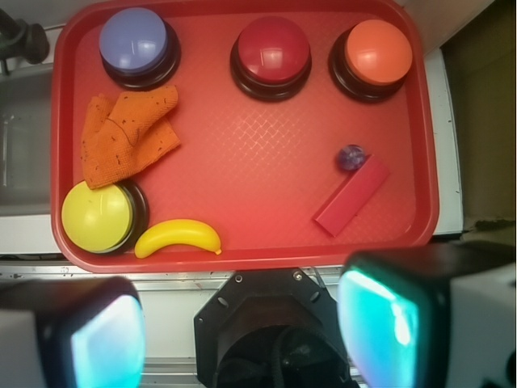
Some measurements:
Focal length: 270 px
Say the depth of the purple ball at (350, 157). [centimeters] 25.9 cm.
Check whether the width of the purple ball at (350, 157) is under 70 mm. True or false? True.
